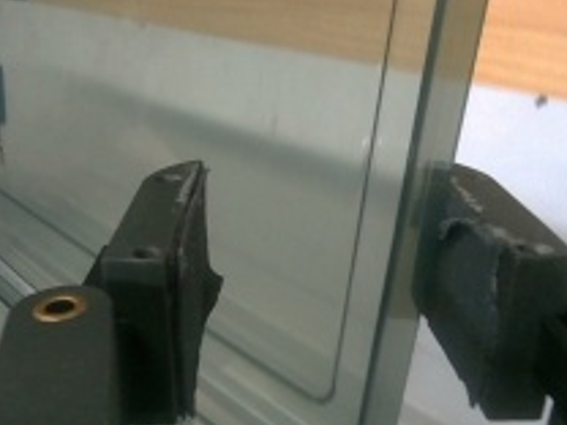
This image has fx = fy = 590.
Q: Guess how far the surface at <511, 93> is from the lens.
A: About 0.177 m.
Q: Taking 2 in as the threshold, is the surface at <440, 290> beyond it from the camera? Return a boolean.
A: True
